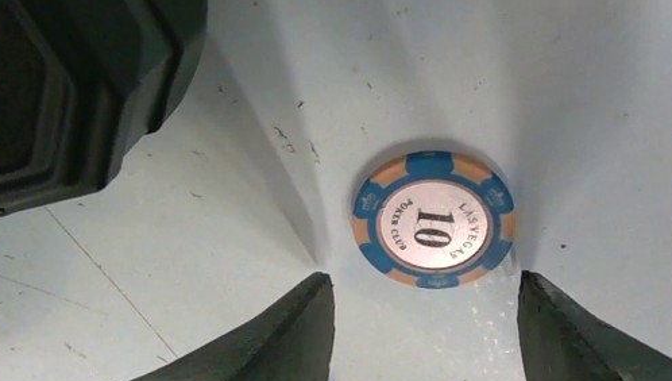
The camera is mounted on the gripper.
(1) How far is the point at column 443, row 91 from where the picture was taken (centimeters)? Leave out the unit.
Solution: 12.3
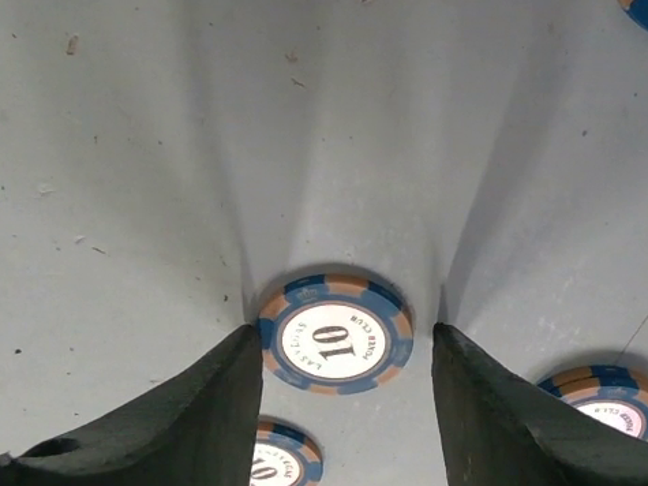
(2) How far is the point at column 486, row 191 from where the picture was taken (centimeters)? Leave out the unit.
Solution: 12.3
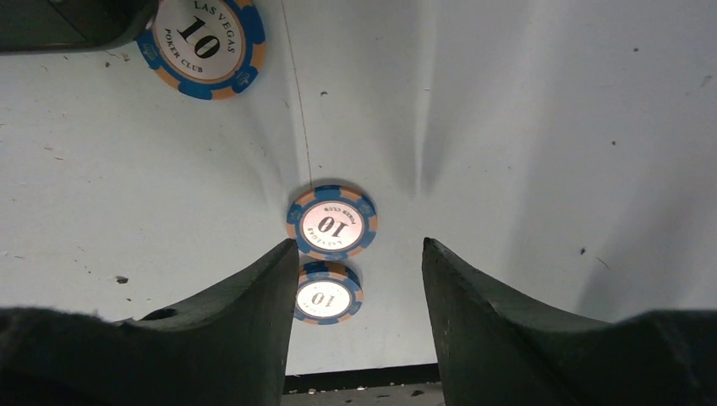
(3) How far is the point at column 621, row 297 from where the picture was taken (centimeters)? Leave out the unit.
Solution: 20.6
